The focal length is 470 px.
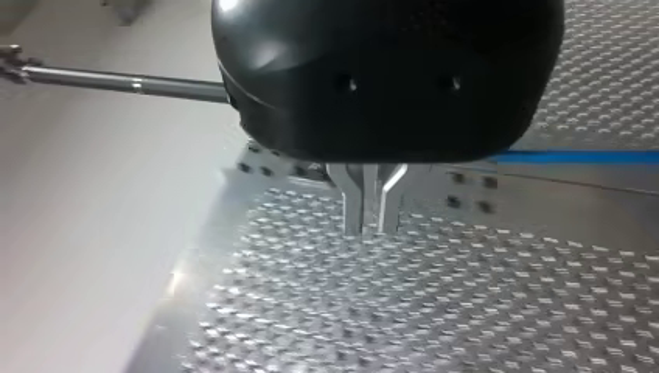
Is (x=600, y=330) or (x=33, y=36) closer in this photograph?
(x=600, y=330)

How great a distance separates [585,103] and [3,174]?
4.891 feet

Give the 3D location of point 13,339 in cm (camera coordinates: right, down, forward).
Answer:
(-69.2, 29.8, 101.5)

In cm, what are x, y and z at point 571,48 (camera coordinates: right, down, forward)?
(27.9, -18.0, 56.0)

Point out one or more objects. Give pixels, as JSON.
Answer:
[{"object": "cable", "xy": [574, 157]}]

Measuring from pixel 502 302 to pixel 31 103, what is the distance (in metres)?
1.660

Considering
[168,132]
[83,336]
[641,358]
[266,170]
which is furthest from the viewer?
[168,132]

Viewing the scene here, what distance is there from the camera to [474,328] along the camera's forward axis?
0.392 meters

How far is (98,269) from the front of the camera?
109.2 cm

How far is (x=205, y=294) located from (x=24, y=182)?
114.4 cm

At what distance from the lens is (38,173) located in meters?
1.336

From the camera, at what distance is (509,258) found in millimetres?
422

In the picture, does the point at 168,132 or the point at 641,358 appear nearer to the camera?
the point at 641,358

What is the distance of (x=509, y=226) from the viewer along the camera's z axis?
441 mm

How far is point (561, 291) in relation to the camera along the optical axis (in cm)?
39.5

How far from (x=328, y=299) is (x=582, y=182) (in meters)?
0.265

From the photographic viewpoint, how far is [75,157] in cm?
134.3

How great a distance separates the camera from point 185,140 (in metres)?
1.294
